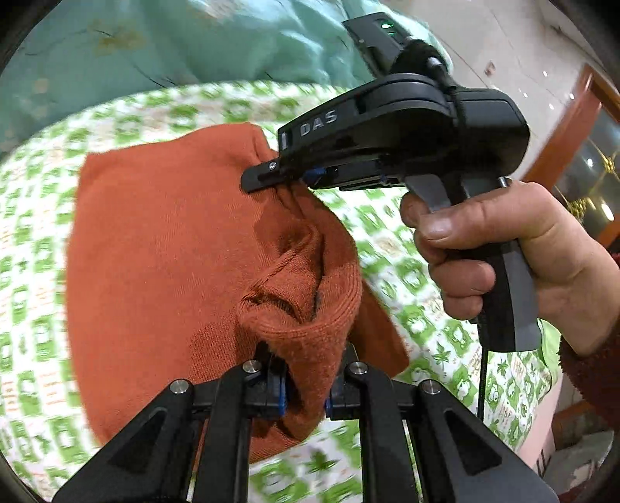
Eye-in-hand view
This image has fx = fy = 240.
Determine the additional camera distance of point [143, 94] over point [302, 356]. 0.145 metres.
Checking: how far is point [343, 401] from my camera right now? 0.065 metres.
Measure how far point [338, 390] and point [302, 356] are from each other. 0.018 metres.
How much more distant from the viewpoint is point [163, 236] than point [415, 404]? 0.073 metres.
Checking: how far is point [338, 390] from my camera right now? 0.068 metres.
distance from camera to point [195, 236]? 0.141 metres.
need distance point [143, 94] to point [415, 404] 0.405 metres.
